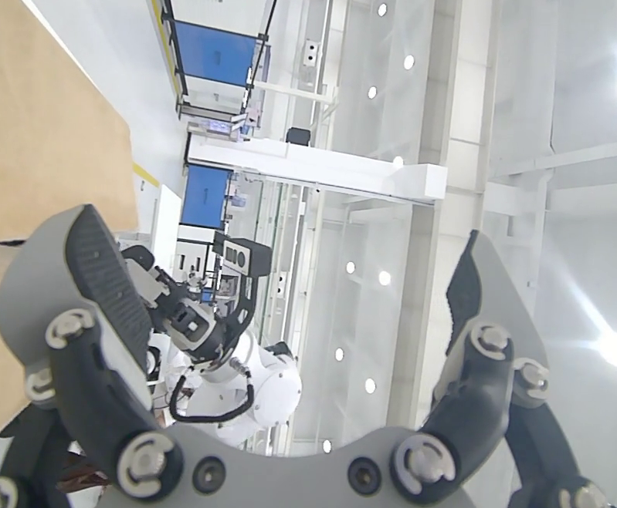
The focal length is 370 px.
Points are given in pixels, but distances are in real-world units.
I want to know how far the spot at pixel (x=207, y=21) is from the spot at pixel (x=601, y=88).
410 centimetres.
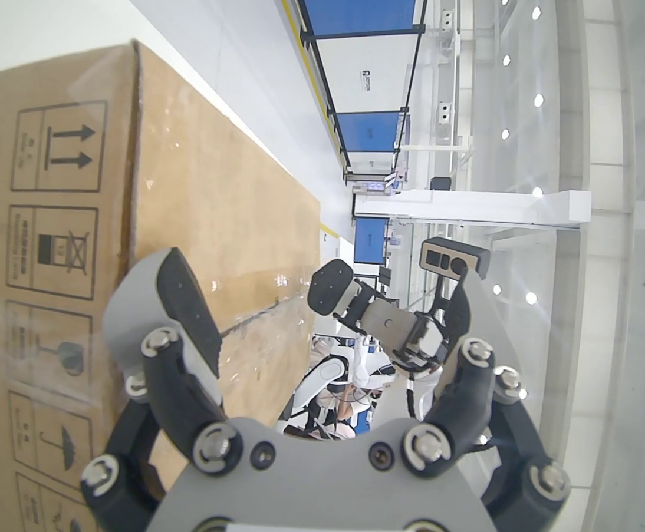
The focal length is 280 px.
I want to know how far the spot at pixel (x=198, y=121) is from the spot at pixel (x=319, y=142).
395 centimetres.
